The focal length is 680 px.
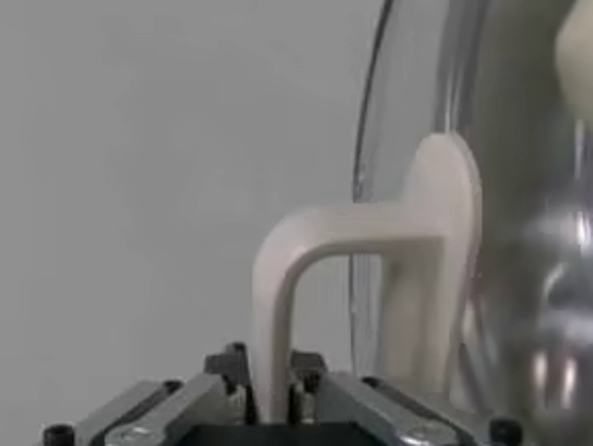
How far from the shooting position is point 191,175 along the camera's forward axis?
50.7 centimetres

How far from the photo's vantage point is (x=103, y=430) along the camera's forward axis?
0.16 meters

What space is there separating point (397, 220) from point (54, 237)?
1.227ft

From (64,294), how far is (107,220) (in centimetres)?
7.4

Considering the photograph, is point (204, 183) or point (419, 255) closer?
point (419, 255)

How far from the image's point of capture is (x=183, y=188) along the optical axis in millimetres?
510

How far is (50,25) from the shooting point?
44.2 centimetres

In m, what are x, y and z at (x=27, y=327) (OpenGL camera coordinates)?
(-0.220, -0.085, -0.533)

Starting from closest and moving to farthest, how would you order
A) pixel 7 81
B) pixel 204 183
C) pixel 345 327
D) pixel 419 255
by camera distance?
pixel 419 255
pixel 7 81
pixel 204 183
pixel 345 327

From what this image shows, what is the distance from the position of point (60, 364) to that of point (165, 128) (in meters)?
0.22

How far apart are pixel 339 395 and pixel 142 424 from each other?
58 millimetres

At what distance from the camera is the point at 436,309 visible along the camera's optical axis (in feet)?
0.68

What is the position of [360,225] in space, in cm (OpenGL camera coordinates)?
(1.8, 0.0, -19.6)

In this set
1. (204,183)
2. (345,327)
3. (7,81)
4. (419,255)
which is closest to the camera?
(419,255)

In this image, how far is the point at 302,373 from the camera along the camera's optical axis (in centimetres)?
20.6

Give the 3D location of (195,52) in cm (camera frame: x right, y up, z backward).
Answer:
(-7.2, 12.1, -47.0)

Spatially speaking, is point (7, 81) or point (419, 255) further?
point (7, 81)

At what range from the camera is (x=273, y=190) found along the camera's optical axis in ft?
1.72

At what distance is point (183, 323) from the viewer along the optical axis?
1.830 ft

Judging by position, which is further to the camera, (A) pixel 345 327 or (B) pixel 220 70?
(A) pixel 345 327

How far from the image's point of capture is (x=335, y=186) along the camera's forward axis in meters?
0.53

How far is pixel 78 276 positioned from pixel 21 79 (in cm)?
16.1

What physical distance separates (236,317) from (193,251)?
7.1 centimetres
